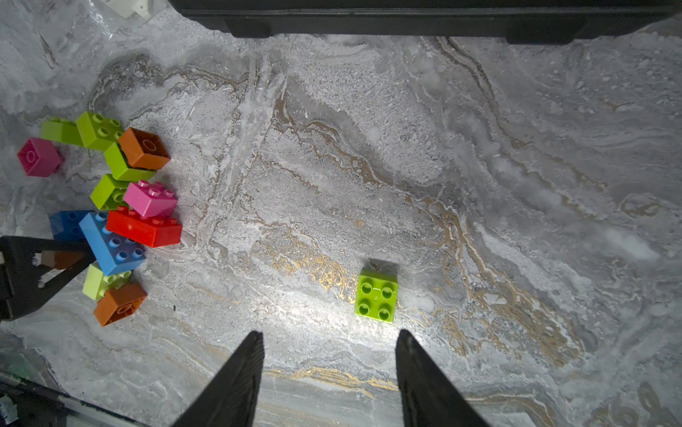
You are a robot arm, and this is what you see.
Q: How far left or right of the fingertips is the lime green brick at 377,286? Answer in mm. Roughly is fine.
A: 37 right
Q: Up or down, and how much, to bring the fingers in line with the black case at 531,21 in the wrist camera picture? Answer in mm. Roughly is fine.
A: 120 up
Q: Gripper needs to go left or right to reach the black case at 531,21?
A: right
Q: What is the projected distance from the fingertips to the black case at 531,21 along the approach direction? Answer in mm. Roughly is fine. Number only.
A: 126
Q: What's the camera depth reading for the lime green brick at 377,286? Answer in mm. Roughly is fine. Number only.
A: 192
